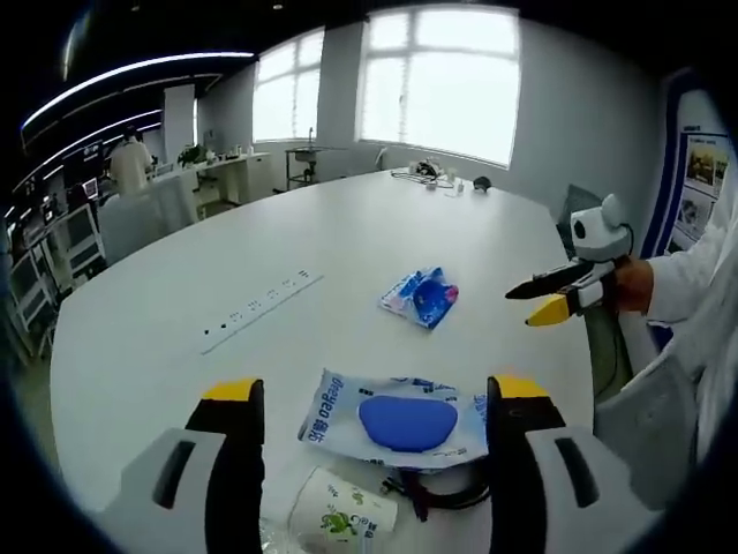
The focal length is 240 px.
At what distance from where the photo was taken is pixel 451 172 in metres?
1.638

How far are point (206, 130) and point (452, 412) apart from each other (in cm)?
705.4

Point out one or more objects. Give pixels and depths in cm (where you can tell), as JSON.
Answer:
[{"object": "long white power strip", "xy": [256, 309], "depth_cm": 38.7}, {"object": "white paper cup", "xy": [340, 516]}, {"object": "smooth white table", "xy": [150, 312]}]

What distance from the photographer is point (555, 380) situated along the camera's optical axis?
0.285 meters

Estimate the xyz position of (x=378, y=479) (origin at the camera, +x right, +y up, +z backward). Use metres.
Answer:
(0.003, -0.213, -0.186)

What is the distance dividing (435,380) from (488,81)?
8.153ft

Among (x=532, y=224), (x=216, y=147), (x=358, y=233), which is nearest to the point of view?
(x=358, y=233)

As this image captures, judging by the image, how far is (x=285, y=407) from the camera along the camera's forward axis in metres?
0.249

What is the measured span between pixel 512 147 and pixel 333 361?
2.252m

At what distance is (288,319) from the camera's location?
1.241ft

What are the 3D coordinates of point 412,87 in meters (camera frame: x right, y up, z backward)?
(0.379, 1.952, -1.965)

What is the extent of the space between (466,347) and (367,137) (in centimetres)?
280.1

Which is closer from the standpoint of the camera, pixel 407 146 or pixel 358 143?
pixel 407 146

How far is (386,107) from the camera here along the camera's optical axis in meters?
2.237

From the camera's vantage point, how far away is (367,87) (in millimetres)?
2210

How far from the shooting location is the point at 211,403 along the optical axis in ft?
0.217

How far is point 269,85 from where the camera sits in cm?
287.1

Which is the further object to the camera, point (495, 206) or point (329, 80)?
point (329, 80)
